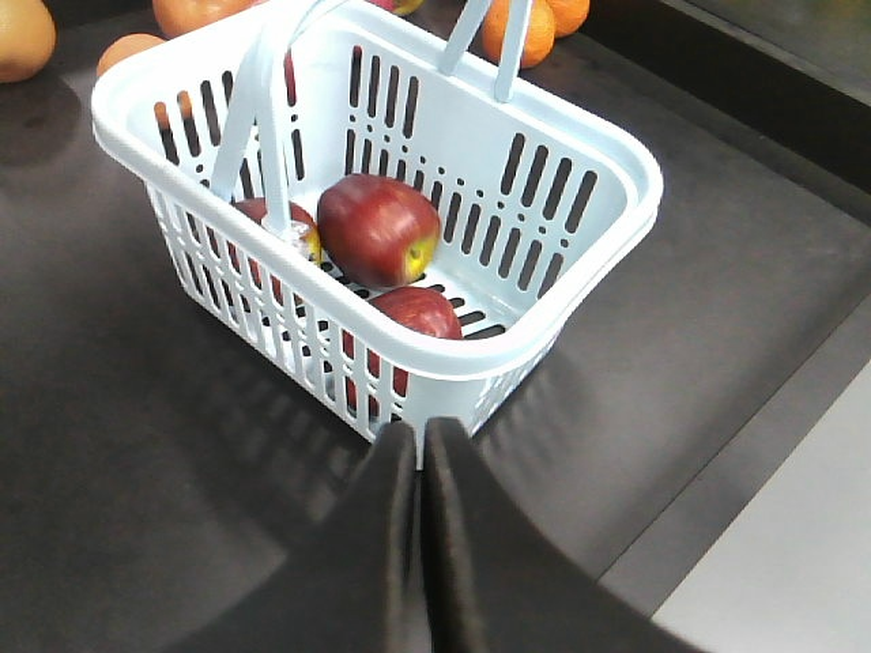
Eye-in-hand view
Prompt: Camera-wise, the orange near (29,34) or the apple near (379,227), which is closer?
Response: The apple

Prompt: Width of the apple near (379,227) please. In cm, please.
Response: Roughly 8.3 cm

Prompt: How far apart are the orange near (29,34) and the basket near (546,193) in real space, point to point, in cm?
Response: Roughly 45.5 cm

